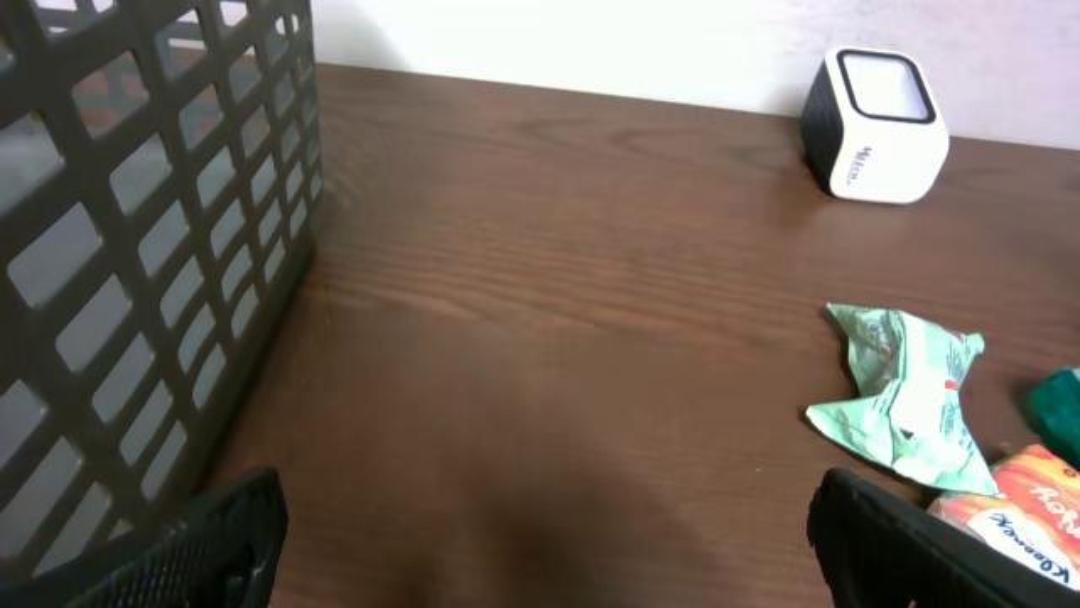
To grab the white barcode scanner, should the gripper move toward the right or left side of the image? Right.
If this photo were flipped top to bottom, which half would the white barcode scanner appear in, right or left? Right.
